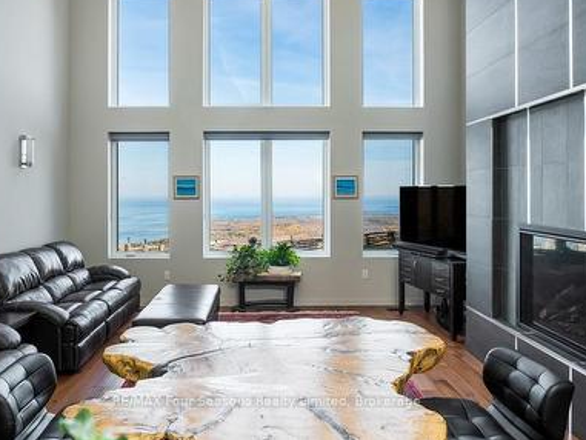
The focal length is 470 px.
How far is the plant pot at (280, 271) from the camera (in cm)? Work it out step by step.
Opposite edges: (267, 270), (292, 270)
Actual size ≈ 31.4 cm
Size in the image = 292 − 267 = 25 px
Depth = focal length × actual size ÷ size in the image = 470 × 31.4 ÷ 25 = 590.3 cm
